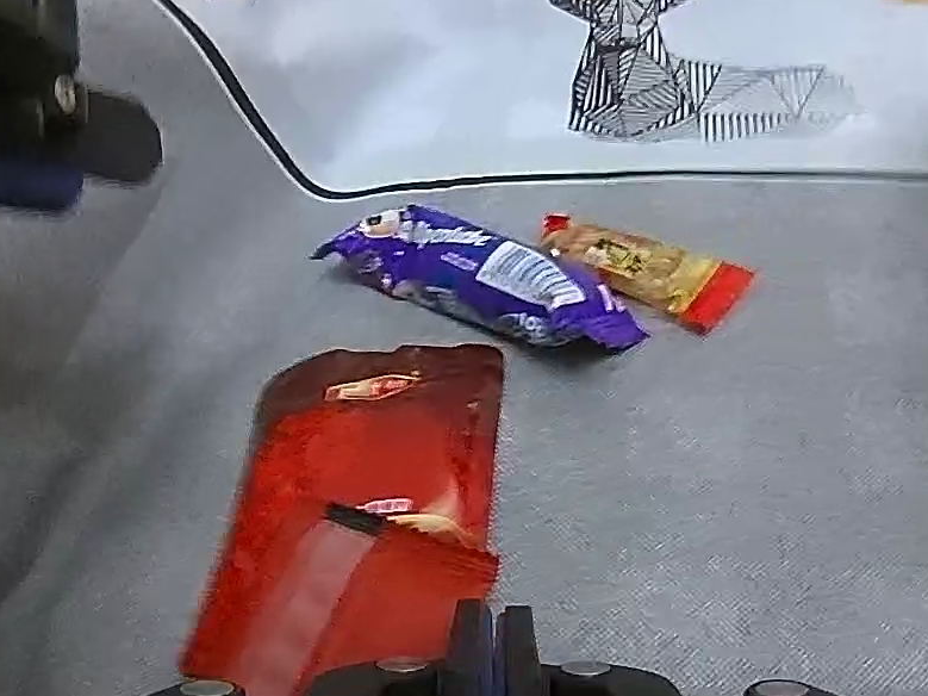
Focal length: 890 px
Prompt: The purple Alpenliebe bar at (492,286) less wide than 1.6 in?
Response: Yes

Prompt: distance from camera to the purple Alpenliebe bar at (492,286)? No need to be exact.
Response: 26 cm

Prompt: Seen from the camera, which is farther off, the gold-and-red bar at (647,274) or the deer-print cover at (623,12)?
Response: The deer-print cover

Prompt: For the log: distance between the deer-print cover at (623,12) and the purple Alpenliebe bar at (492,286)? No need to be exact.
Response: 21 cm

